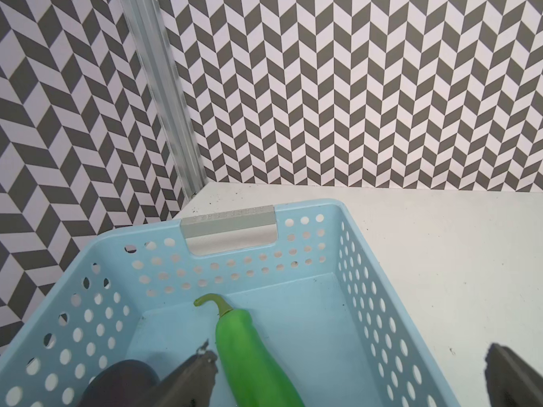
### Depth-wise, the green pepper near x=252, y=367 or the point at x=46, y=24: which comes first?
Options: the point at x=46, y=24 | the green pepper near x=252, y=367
the green pepper near x=252, y=367

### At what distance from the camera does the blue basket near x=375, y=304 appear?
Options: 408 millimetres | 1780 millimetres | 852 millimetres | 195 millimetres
195 millimetres

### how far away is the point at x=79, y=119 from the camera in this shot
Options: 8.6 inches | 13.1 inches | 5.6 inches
13.1 inches

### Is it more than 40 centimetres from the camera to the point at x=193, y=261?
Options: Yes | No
No

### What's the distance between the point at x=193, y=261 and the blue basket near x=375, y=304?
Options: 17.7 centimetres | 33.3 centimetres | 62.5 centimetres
17.7 centimetres

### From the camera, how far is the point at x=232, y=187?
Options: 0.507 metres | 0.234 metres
0.507 metres

